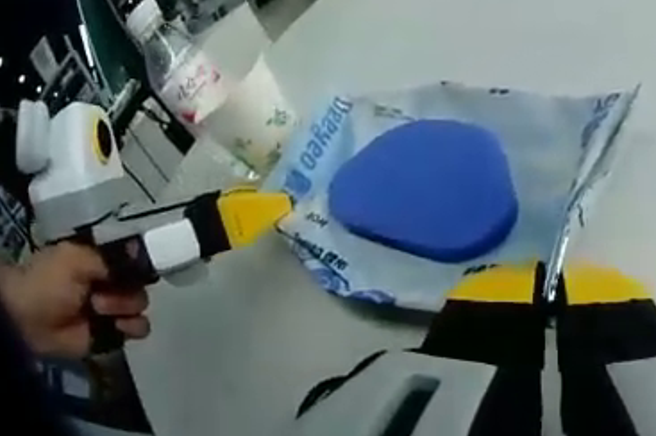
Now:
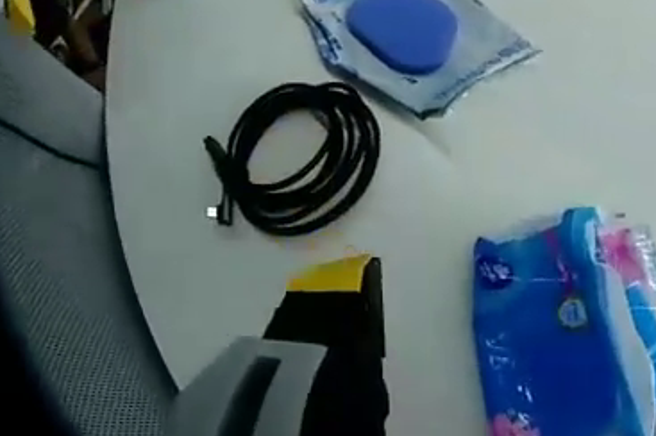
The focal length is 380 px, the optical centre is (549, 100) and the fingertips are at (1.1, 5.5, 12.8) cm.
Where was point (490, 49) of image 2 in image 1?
[565, 147]
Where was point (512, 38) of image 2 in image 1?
[586, 107]
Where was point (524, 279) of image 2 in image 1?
out of view
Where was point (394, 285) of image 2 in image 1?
out of view
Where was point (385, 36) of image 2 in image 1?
[405, 214]
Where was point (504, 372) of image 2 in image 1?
out of view
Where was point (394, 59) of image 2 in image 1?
[437, 247]
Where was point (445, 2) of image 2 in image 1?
[454, 118]
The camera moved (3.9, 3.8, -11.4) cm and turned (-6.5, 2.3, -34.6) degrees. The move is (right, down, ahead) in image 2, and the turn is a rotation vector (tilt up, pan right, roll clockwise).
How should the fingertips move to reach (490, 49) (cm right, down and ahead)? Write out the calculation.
Same point in image 1: (565, 147)
Lens distortion: small
Without the rotation = (565, 147) rotated by (6.5, -2.3, 34.6) degrees = (534, 103)
Parallax in y = 103 - 49 = 54 px
Pixels from centre = 103 - 100 = 3 px
Depth = (focal length × move down - pixels from centre × move ahead) / parallax = (380 × 3.8 - 3 × (-11.4)) / 54 = (1444 - (-34.2)) / 54 = 1478.2 / 54 = 27.4 cm
Right of the camera = (x - centre x) × depth / focal length = (490 - 549) × 27.4 / 380 = -4.3 cm
Down from the camera = (y - centre y) × depth / focal length = (49 - 100) × 27.4 / 380 = -3.7 cm
From the fingertips = (right, down, depth) - fingertips = (-4.3, -3.7, 27.4) - (1.1, 5.5, 12.8) = (-5.4, -9.2, 14.6) cm
Between the fingers? no
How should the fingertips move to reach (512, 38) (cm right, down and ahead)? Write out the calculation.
Same point in image 1: (586, 107)
Lens distortion: small
Without the rotation = (586, 107) rotated by (6.5, -2.3, 34.6) degrees = (574, 82)
Parallax in x = 574 - 512 = 62 px
Pixels from centre = 574 - 549 = 25 px
Depth = (focal length × move right - pixels from centre × move ahead) / parallax = (380 × 3.9 - 25 × (-11.4)) / 62 = (1482 - (-285)) / 62 = 1767 / 62 = 28.5 cm
Right of the camera = (x - centre x) × depth / focal length = (512 - 549) × 28.5 / 380 = -2.8 cm
Down from the camera = (y - centre y) × depth / focal length = (38 - 100) × 28.5 / 380 = -4.7 cm
From the fingertips = (right, down, depth) - fingertips = (-2.8, -4.7, 28.5) - (1.1, 5.5, 12.8) = (-3.9, -10.2, 15.7) cm
Between the fingers? no
